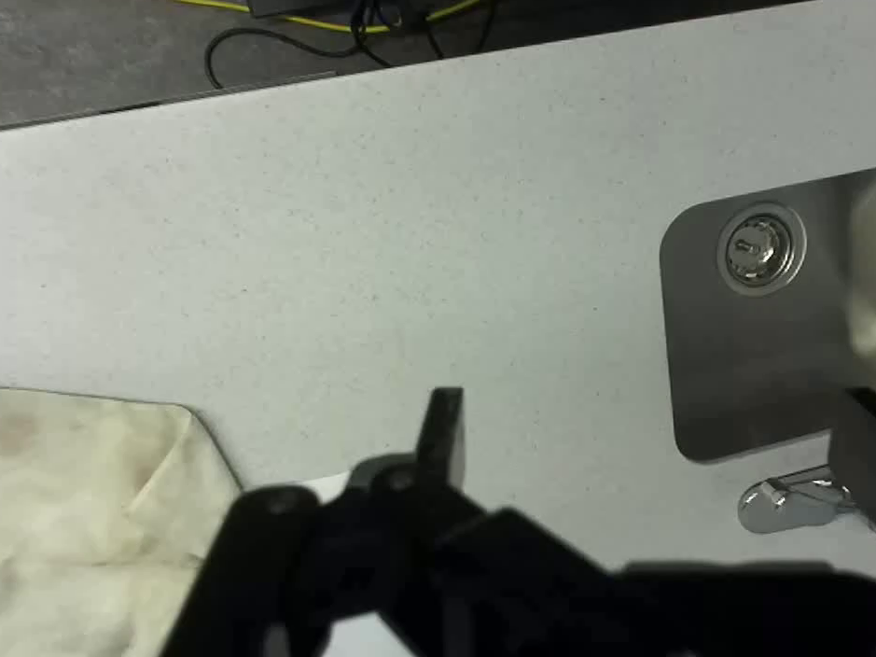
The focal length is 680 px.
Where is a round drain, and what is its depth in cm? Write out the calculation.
Location: (764, 238)
Opposite edges: (761, 202), (761, 295)
Size in the image = 295 - 202 = 93 px
True size ~ 10.9 cm
Distance = focal length * true size / size in the image = 680 * 10.9 / 93 = 79.7 cm
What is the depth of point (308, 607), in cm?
10.8
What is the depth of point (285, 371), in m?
0.585
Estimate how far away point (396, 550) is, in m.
0.110
